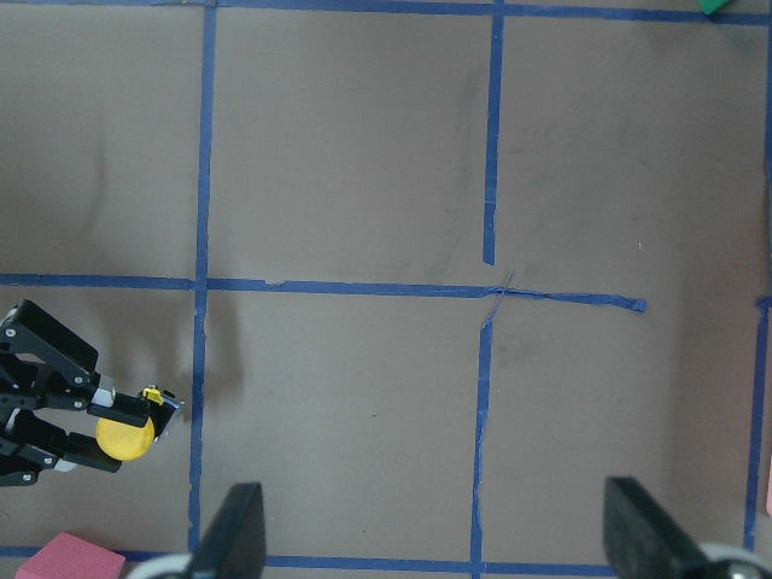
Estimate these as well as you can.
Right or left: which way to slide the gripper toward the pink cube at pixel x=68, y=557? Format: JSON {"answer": "left"}
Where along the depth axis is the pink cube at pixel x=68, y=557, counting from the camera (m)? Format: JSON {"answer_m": 0.454}
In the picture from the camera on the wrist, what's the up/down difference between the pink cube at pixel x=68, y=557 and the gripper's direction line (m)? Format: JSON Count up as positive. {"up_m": -0.190}
